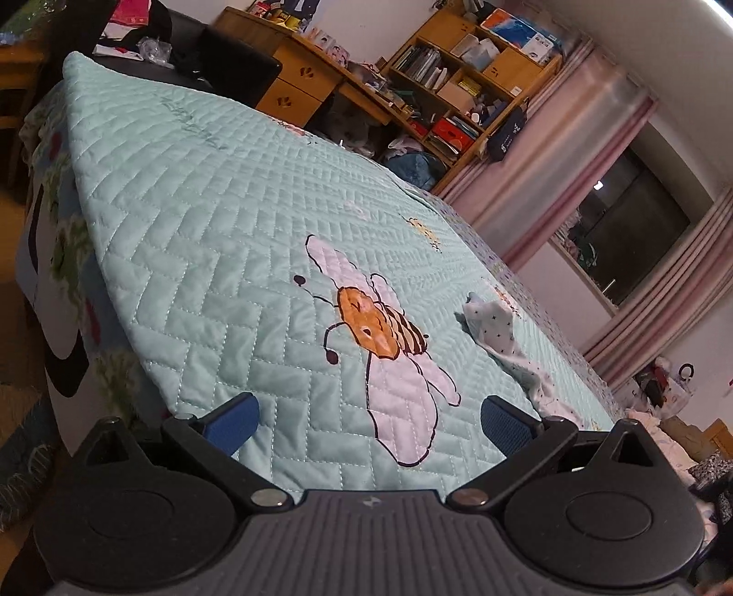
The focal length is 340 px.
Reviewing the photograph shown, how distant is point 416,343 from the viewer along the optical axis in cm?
28.0

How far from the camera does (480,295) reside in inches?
25.11

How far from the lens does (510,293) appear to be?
1063mm

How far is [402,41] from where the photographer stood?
192.2 cm

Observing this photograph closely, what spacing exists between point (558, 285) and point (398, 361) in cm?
255.0

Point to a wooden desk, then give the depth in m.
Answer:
(293, 82), 1.116 m

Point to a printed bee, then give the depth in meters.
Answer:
(376, 328), 0.236 meters

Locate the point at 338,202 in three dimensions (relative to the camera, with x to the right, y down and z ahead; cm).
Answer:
(-4.1, -14.5, 41.8)

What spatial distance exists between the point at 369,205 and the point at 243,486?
0.502 meters

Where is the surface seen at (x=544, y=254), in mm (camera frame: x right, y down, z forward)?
(1319, -476, 2337)

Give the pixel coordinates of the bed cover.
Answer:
(206, 220)

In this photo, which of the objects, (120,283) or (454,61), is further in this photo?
(454,61)

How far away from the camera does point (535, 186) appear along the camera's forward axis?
214.8cm

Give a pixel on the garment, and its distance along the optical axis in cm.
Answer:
(499,334), 39.8 cm

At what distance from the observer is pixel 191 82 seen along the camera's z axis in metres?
0.795

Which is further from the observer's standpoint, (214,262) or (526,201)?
(526,201)

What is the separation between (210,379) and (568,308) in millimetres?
2703

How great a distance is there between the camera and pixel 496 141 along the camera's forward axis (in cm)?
200.2

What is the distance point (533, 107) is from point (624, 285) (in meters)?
1.593

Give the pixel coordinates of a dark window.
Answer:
(637, 239)

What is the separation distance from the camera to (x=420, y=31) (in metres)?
1.884

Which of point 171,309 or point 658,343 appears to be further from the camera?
point 658,343
